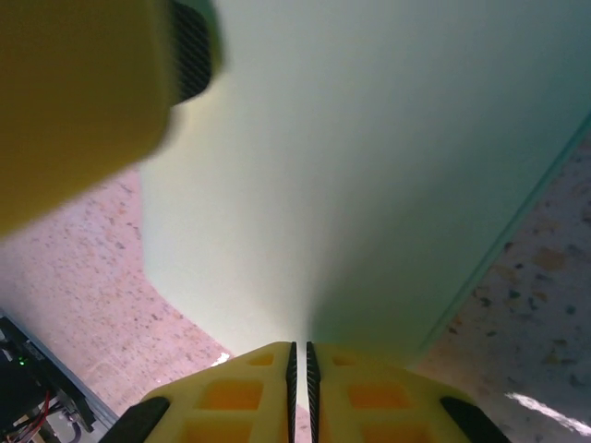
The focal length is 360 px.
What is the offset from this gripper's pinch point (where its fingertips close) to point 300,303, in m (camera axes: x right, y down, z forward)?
(0.000, -0.014, 0.004)

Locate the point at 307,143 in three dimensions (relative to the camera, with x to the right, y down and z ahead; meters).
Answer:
(0.002, -0.017, 0.073)

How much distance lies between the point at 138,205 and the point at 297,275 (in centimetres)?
6.8

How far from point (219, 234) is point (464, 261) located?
67 millimetres

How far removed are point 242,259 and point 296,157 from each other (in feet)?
0.130

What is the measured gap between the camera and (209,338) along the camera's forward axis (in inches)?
5.53

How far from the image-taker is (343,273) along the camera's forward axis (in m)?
0.083

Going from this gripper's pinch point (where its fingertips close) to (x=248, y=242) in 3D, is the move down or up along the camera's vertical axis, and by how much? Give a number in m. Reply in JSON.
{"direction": "up", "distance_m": 0.030}

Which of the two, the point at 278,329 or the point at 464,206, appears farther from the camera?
the point at 278,329

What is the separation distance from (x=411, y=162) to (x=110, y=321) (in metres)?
0.205

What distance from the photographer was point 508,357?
0.068m

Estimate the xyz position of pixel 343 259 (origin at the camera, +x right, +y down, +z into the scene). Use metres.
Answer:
(0.010, 0.008, 0.081)

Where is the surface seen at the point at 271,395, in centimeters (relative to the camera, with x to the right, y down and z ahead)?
(-0.5, 3.0, 6.4)

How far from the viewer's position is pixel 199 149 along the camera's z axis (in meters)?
0.094

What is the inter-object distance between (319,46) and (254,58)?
0.60 inches

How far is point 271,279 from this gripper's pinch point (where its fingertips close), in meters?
0.022

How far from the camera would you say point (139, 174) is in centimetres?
11.7

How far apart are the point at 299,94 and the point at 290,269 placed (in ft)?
0.144

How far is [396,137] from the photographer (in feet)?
0.203

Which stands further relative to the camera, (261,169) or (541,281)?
(261,169)

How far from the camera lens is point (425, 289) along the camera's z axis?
72mm

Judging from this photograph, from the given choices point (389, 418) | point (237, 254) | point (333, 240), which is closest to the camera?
point (389, 418)

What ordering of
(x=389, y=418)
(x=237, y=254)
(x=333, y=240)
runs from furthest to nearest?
(x=237, y=254)
(x=333, y=240)
(x=389, y=418)

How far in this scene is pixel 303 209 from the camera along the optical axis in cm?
8.2

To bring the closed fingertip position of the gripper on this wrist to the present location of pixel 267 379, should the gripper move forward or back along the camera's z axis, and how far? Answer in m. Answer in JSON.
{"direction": "back", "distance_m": 0.024}

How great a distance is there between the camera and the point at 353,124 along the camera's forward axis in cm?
6.6

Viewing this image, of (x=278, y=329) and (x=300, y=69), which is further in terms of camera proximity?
(x=278, y=329)
